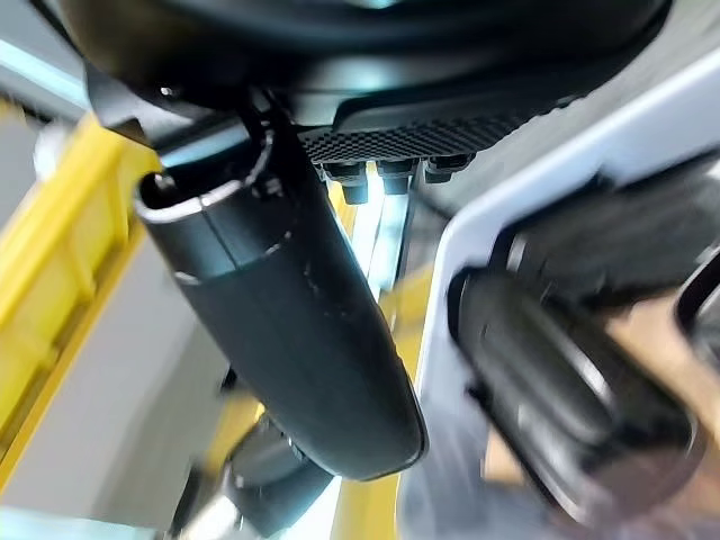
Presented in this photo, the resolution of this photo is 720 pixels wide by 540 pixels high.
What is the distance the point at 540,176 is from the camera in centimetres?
37.9

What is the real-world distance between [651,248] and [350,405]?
1.139ft

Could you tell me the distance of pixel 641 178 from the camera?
32.7 centimetres

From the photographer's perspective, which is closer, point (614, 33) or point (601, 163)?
point (614, 33)

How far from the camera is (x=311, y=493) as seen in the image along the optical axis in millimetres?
265

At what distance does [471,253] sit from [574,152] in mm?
173

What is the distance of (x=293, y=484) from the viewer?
25.6cm

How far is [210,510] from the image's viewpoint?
0.259m

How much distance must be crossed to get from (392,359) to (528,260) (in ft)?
1.271

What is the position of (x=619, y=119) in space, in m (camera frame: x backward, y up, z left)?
(-0.310, 0.143, -0.238)

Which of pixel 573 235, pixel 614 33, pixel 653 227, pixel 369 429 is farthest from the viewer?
pixel 573 235

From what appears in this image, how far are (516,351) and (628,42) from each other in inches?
12.66

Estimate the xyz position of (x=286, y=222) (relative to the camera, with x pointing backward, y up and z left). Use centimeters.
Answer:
(-5.5, 0.9, 1.2)

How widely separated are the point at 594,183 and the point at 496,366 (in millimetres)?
215

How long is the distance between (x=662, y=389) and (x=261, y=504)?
29.4cm

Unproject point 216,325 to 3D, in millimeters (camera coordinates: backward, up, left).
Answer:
(-62, -9, 26)

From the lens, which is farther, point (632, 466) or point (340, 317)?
point (632, 466)

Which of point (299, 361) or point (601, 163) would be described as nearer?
point (299, 361)

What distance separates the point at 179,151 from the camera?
0.176 feet

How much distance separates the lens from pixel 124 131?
0.055 metres

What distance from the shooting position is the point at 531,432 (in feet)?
0.968

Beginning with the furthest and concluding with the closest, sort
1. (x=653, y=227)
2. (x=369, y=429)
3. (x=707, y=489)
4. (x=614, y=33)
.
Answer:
1. (x=653, y=227)
2. (x=707, y=489)
3. (x=369, y=429)
4. (x=614, y=33)

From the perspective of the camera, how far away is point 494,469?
35.6cm
